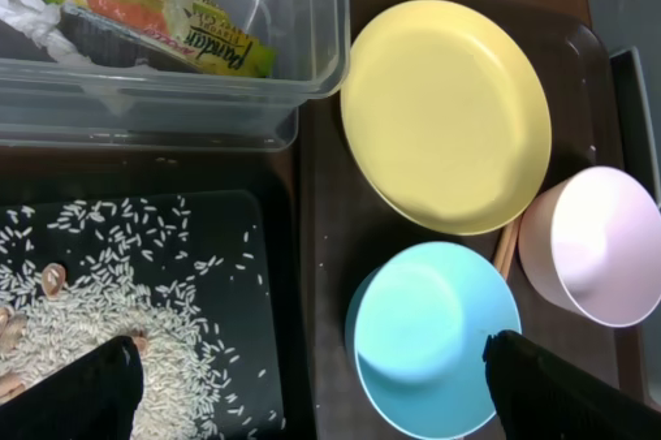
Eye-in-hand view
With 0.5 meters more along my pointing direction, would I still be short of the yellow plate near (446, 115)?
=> nope
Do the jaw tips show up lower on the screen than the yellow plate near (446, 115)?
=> Yep.
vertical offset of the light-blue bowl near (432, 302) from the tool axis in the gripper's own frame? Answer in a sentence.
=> The up/down move of the end effector in its own frame that lines it up with the light-blue bowl near (432, 302) is 0.128 meters down.
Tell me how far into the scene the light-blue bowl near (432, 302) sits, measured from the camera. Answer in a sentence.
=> The light-blue bowl sits 0.310 meters from the camera.
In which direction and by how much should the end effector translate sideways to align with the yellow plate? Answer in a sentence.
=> Seen from the wrist camera, the yellow plate is offset from the fingertips by 0.110 meters right.
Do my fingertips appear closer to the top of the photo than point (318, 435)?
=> Yep.
